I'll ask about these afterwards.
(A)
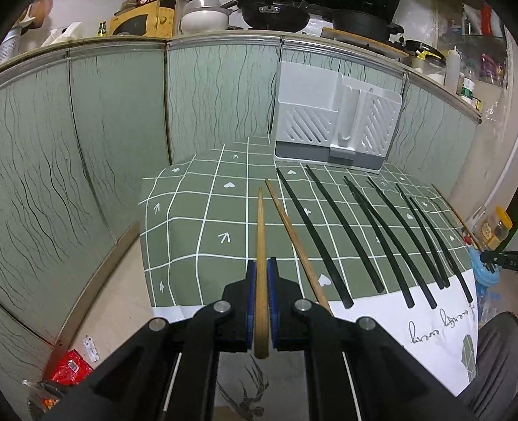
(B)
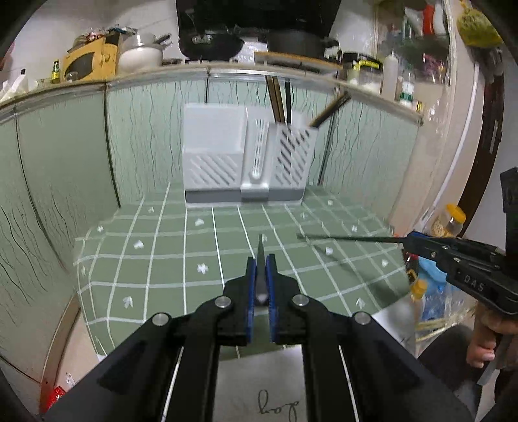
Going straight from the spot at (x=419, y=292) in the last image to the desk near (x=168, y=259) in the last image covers 69.3 centimetres.
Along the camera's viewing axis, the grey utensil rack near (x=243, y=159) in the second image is 33.6 centimetres out.
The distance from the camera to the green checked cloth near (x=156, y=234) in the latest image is 28.7 centimetres.
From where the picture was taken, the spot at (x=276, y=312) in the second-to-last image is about 7.7 centimetres away.
